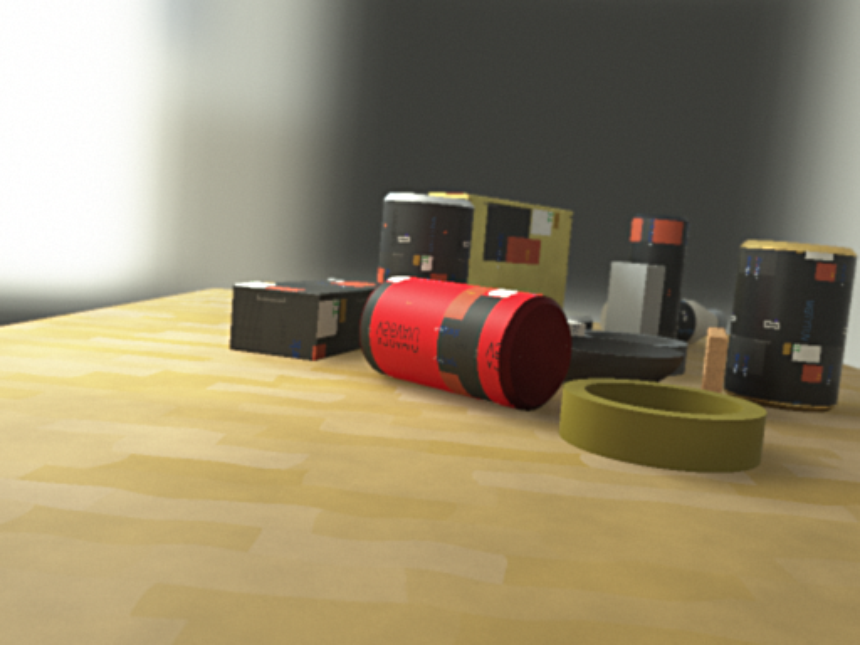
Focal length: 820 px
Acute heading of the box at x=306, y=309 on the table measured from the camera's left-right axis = 73 deg
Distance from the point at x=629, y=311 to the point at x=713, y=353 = 27.0 cm
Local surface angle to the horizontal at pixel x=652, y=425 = 90 deg
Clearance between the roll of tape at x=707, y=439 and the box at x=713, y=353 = 5.1 cm
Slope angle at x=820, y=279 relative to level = 90 deg
